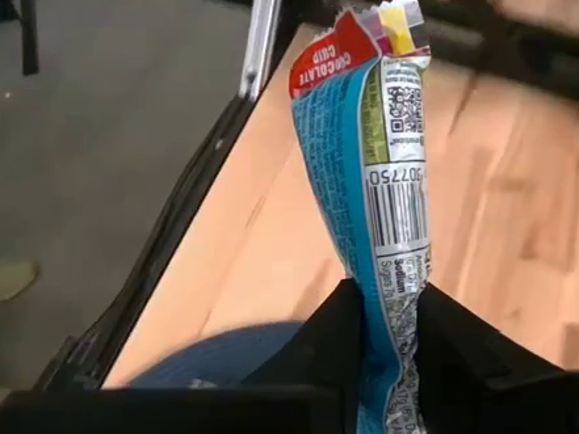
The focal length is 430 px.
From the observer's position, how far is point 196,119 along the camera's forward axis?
4.687ft

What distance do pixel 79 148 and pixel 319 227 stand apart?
1.275 metres

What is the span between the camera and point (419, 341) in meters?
0.084

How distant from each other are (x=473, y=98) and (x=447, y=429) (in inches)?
15.67

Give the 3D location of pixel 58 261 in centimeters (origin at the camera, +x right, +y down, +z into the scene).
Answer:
(-64.2, 12.6, 126.4)

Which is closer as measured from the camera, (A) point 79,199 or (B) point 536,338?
(B) point 536,338

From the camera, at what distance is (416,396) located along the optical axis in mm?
86

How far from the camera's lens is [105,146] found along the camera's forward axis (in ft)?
4.632

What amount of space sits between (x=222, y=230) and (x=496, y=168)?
0.250 meters

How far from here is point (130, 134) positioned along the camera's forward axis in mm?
1423

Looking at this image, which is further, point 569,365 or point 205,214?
point 205,214

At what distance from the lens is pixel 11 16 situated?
168.6 cm

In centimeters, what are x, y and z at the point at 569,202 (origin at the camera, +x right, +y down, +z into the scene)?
(24.6, -1.3, 34.7)

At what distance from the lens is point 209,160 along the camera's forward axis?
15.61 inches

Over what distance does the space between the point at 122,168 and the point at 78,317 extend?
0.459 m

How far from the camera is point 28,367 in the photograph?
1152 millimetres

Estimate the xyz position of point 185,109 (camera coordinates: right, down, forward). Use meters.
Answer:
(-0.335, -0.353, 1.447)

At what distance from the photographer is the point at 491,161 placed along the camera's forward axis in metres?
0.372

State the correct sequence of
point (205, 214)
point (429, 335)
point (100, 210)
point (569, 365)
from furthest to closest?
point (100, 210), point (205, 214), point (569, 365), point (429, 335)

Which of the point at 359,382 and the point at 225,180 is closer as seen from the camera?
the point at 359,382

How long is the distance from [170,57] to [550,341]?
152.8 cm

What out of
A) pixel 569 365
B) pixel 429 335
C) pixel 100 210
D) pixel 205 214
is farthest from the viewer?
pixel 100 210

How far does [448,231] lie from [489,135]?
0.110 metres
